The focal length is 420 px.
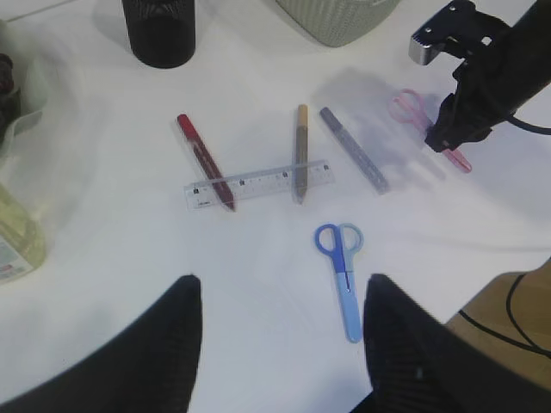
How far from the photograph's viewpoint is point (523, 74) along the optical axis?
349mm

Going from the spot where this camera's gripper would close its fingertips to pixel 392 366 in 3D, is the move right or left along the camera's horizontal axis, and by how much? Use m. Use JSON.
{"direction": "right", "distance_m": 0.024}

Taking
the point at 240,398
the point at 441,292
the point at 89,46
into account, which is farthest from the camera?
the point at 89,46

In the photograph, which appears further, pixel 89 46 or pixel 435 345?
pixel 89 46

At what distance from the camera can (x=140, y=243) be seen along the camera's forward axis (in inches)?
16.82

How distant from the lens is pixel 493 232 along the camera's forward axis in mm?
498

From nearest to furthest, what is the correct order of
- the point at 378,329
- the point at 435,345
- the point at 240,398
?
the point at 435,345 < the point at 378,329 < the point at 240,398

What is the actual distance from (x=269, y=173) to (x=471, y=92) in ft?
0.712

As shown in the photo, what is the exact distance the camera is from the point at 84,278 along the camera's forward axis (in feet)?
1.328

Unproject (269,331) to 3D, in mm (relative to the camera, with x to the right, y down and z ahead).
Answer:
(-6, 135, 411)

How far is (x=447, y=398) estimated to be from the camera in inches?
2.62

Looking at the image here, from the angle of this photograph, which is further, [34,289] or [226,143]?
[226,143]

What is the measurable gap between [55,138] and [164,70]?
0.151 m

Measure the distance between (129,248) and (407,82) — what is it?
41.5cm

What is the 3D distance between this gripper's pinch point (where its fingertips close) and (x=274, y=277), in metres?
0.318

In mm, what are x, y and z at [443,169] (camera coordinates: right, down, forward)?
(207, -28, 525)

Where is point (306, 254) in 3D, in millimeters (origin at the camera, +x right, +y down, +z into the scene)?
(32, 66, 450)

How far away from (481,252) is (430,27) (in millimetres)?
254

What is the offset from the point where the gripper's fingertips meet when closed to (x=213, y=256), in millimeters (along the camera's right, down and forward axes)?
(-66, 34, 312)

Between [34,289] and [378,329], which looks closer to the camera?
[378,329]

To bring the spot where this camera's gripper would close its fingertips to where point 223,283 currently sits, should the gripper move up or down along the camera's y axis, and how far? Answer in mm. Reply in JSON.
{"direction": "down", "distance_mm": 59}

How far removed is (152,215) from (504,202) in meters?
0.414

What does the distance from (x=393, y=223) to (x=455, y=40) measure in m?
0.199

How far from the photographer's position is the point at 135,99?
0.499 meters

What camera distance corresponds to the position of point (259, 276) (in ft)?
1.416

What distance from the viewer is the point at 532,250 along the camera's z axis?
1.629 ft

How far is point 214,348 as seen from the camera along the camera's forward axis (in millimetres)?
397
